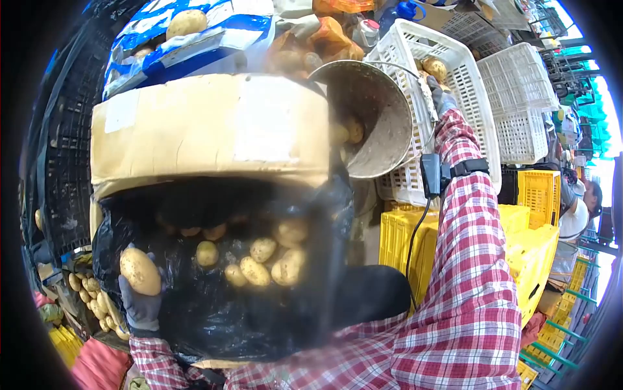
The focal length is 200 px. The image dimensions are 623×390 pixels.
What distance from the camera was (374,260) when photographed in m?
0.695

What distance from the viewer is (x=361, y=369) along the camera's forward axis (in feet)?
0.457

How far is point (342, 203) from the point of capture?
0.277 metres

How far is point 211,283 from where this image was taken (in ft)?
1.629

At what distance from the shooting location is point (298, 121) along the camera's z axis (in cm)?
25.1

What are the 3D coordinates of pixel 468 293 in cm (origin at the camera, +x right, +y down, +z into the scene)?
(14.3, 9.1, 14.2)

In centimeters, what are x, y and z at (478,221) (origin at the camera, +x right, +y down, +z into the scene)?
(18.9, 2.5, 18.6)

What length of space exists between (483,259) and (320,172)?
0.233 meters

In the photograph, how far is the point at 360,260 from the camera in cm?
67.7

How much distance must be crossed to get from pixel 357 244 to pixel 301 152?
479 mm

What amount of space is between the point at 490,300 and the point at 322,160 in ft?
0.866

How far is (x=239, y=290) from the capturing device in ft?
1.565

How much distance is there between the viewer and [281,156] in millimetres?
250

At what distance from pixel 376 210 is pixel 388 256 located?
0.616 ft

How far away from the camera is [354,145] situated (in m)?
0.610

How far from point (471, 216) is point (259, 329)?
43.2 cm

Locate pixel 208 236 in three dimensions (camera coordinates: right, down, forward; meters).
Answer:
(-0.331, 0.102, 0.508)

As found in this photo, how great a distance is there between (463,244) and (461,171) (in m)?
0.123
